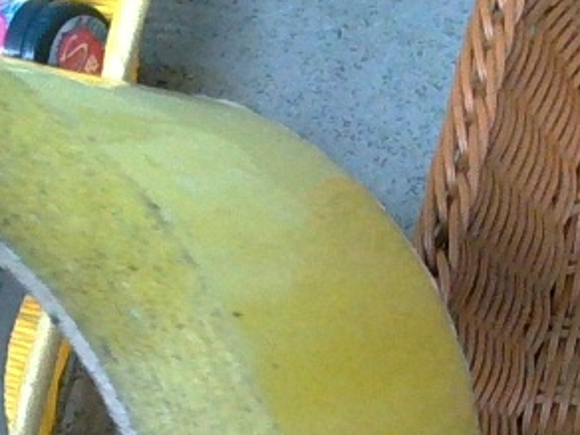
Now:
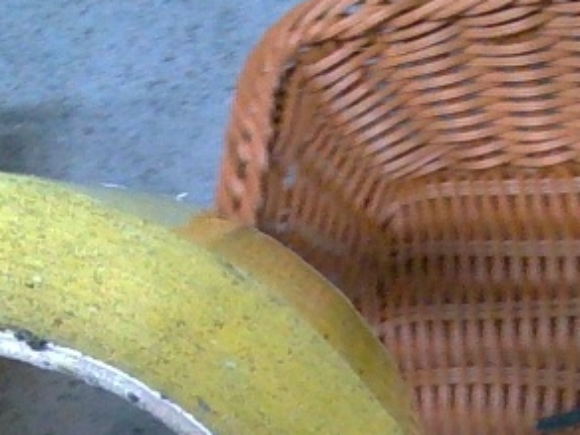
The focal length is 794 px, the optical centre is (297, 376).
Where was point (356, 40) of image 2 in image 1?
out of view
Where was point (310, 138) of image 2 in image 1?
[555, 3]
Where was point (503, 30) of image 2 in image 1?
out of view
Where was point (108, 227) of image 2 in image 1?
moved
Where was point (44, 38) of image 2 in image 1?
out of view
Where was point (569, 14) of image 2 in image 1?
out of view
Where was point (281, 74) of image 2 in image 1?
out of view
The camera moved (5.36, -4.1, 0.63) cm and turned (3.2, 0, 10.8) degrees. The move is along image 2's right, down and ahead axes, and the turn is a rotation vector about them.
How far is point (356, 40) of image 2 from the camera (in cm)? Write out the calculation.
In image 1: out of view, so can't triangulate
Depth by eye ~ 23.0 cm
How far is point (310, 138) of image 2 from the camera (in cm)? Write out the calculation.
In image 1: (555, 3)
Lens distortion: small
Without the rotation = (555, 3) rotated by (-3.2, 0, -10.8) degrees = (480, 15)
Shift in x = 480 - 310 = 170 px
Pixels from centre = 480 - 297 = 183 px
Depth = (focal length * move right - pixels from centre * move ahead) / shift = (794 * 5.36 - 183 * 0.63) / 170 = (4255.84 - 115.29) / 170 = 4140.55 / 170 = 24.4 cm
